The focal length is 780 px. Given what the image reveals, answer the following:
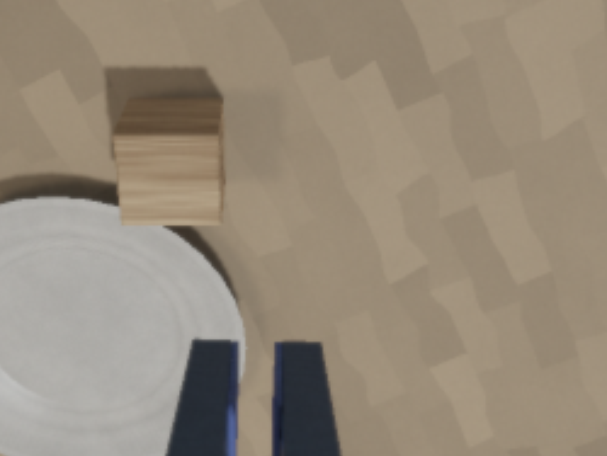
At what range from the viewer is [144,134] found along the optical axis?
356 millimetres

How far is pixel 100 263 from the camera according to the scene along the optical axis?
1.447 feet

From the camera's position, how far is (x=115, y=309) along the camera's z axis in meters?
0.457

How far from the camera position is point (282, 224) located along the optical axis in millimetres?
438

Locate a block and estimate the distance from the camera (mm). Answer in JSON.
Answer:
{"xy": [171, 161], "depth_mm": 362}

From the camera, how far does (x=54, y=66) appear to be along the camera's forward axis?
0.386m

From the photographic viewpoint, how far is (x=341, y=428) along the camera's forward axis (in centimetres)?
51.7

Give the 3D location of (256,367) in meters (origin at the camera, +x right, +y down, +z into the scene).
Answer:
(-0.030, 0.086, 0.489)

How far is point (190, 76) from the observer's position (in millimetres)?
392

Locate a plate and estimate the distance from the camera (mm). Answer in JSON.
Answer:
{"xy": [61, 331], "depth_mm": 464}

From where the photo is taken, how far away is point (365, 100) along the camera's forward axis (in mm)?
403
